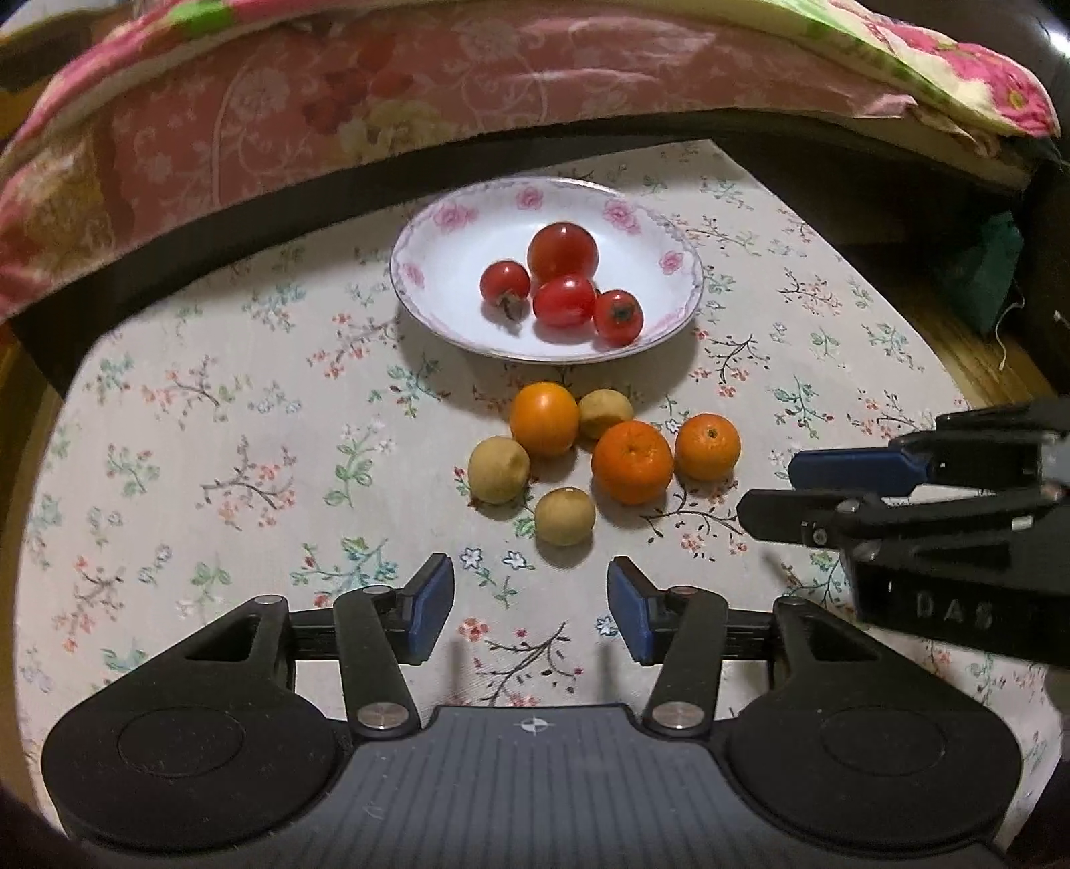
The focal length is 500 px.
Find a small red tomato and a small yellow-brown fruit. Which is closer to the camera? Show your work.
Small red tomato: at (618, 315), depth ≈ 24.2 cm
Small yellow-brown fruit: at (499, 466), depth ≈ 21.2 cm
Depths: 21.2 < 24.2
Answer: small yellow-brown fruit
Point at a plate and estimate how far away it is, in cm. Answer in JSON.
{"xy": [481, 224], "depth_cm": 31.8}
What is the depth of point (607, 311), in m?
0.244
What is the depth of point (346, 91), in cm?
25.7
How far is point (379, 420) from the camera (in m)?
0.245
